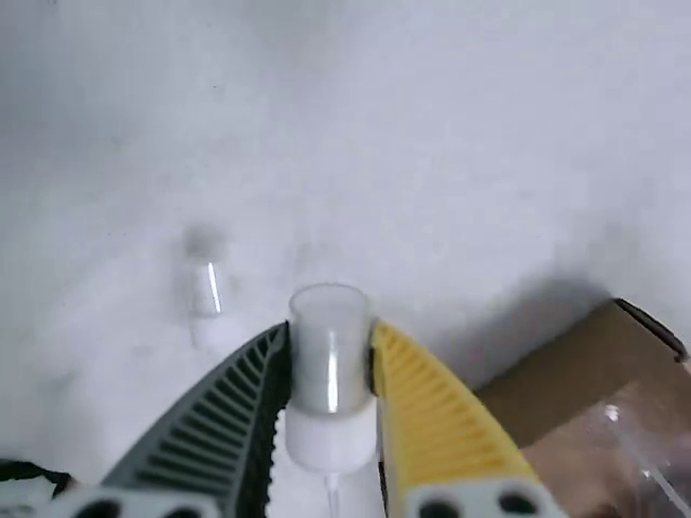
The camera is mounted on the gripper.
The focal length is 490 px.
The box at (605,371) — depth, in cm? 22.8 centimetres
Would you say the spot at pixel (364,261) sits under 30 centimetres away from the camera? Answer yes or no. yes
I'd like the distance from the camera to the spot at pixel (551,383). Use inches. 9.5 inches
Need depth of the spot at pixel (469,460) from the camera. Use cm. 8.6 centimetres
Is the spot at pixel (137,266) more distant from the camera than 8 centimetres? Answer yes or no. yes
